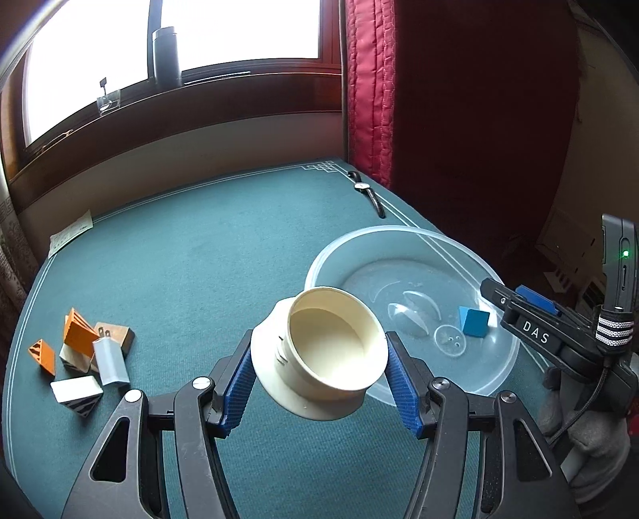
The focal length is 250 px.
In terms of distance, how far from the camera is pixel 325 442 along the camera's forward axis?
15.5 centimetres

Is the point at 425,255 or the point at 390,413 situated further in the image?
the point at 425,255

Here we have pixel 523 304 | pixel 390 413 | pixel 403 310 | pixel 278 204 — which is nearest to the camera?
pixel 523 304

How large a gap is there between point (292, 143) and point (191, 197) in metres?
0.295

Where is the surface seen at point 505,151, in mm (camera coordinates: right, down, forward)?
(578, -372, 535)

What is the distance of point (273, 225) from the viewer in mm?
360

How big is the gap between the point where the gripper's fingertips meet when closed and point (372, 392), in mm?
68

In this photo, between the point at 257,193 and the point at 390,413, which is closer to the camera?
the point at 390,413

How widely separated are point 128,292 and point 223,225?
0.178m

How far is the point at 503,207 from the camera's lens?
2.304 feet

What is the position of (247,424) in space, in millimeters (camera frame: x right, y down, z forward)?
(-57, 122, 162)

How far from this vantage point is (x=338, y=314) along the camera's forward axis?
0.121 metres

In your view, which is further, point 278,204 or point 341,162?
point 341,162

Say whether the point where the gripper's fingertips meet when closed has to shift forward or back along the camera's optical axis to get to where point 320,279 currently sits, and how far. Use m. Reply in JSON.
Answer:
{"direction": "forward", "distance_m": 0.113}

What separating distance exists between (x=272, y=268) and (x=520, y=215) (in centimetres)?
113.3

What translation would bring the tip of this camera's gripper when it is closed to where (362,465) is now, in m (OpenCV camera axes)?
(0.033, 0.111, 0.009)

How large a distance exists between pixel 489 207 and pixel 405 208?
492mm

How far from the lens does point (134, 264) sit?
0.957ft

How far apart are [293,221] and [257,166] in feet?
1.001

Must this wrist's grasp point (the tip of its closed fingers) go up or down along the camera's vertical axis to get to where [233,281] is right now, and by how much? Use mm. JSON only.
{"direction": "up", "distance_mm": 22}

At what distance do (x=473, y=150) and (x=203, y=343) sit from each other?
0.680m

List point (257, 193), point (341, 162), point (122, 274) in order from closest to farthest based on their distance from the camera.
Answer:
point (122, 274), point (257, 193), point (341, 162)

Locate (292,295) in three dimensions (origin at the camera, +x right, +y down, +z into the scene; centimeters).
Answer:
(-2.9, 2.7, 26.4)

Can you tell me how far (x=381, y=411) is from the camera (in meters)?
0.173

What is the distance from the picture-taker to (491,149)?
50.5 centimetres

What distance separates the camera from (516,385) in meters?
0.172

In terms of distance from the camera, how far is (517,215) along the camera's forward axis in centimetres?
80.4
